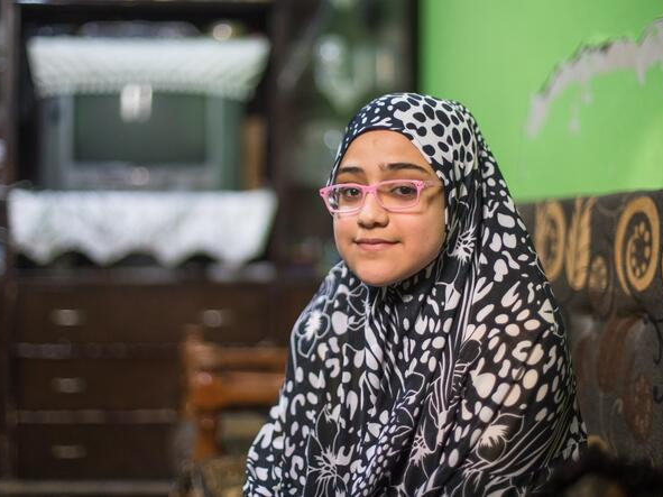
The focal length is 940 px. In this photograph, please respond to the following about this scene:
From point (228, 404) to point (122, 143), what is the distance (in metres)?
1.76

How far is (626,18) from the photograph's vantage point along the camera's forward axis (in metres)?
1.73

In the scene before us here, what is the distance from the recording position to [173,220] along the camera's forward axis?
12.0ft

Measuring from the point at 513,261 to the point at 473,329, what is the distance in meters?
0.11

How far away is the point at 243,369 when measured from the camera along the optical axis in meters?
2.96

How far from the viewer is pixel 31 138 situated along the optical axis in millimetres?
3957

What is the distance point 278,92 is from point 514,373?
264 centimetres

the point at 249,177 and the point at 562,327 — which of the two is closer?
the point at 562,327

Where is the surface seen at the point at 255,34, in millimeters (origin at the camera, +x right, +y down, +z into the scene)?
(-327, -918, 4007)

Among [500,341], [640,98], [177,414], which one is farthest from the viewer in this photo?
[177,414]

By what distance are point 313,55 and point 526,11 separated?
1.42 meters

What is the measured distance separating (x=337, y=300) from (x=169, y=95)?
2.55 meters

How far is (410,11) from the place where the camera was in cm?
349

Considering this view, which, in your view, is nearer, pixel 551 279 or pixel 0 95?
pixel 551 279

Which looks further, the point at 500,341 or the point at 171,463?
the point at 171,463

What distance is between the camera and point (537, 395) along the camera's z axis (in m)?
1.17

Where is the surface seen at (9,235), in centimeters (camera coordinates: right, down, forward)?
(-123, -5, 358)

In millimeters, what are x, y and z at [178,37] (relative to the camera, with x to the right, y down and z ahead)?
(-625, -863, 3827)

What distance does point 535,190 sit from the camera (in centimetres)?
228

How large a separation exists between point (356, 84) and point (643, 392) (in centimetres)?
232

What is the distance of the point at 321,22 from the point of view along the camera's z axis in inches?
141

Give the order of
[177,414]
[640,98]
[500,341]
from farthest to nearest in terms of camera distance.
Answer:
[177,414], [640,98], [500,341]

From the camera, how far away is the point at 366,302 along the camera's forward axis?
139 centimetres
